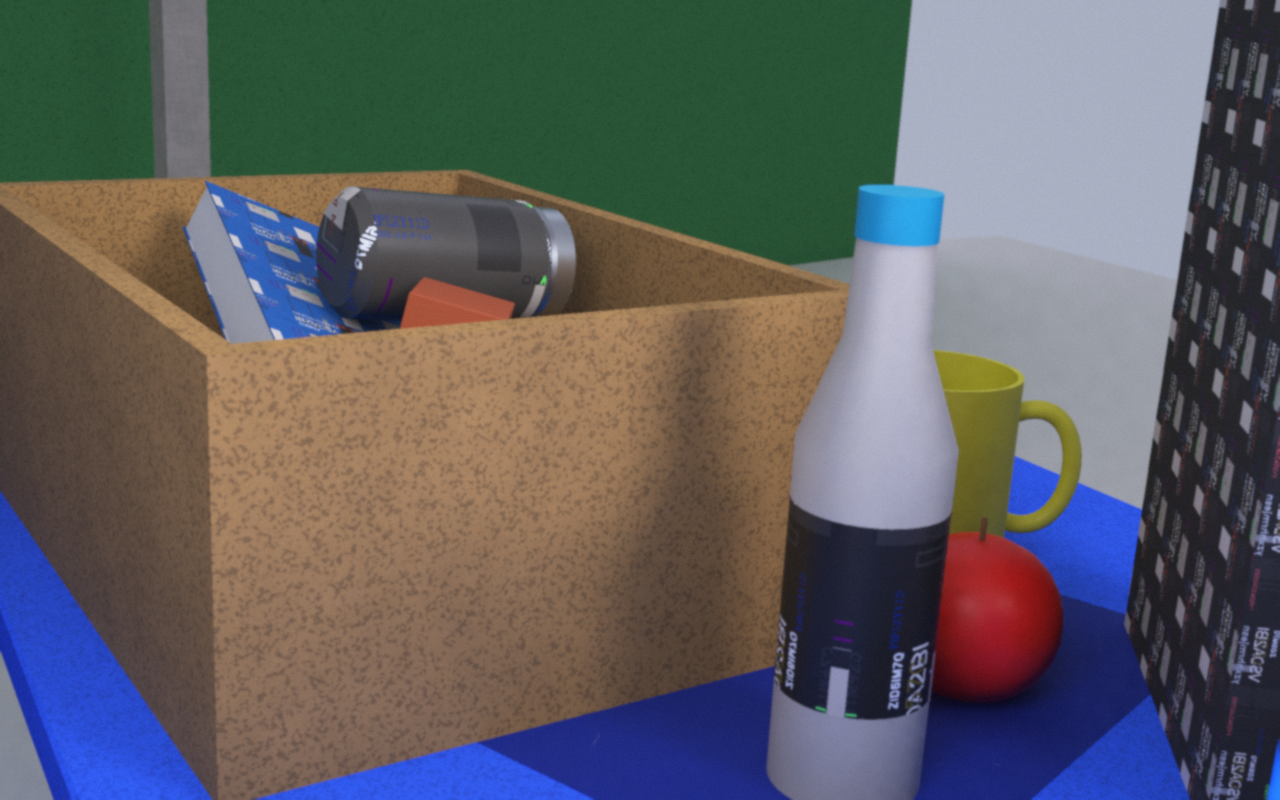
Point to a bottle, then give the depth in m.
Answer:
[868, 527], 0.536 m

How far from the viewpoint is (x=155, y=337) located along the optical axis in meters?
0.552

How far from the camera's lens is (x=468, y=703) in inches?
23.55

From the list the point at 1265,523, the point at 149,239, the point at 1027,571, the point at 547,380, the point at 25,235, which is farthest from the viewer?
the point at 149,239

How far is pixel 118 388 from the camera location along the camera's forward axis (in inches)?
23.79

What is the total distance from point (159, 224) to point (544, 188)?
13.482 feet

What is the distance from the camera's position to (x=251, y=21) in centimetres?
411.0

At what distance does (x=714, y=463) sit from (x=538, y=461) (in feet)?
0.284

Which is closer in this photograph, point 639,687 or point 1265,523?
point 1265,523

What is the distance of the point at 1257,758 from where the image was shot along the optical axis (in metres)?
0.555

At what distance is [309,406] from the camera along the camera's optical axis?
0.527 m

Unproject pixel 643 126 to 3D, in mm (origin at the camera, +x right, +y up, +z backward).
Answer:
(12, 936, -5163)

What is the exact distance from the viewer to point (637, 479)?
61.6 centimetres

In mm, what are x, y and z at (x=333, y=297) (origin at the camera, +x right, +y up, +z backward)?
(-151, 51, -745)

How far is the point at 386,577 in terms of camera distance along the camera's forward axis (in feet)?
1.846

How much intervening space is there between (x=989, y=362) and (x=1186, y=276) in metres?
0.149

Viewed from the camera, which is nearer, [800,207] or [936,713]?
[936,713]

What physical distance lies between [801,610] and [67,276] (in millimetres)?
350
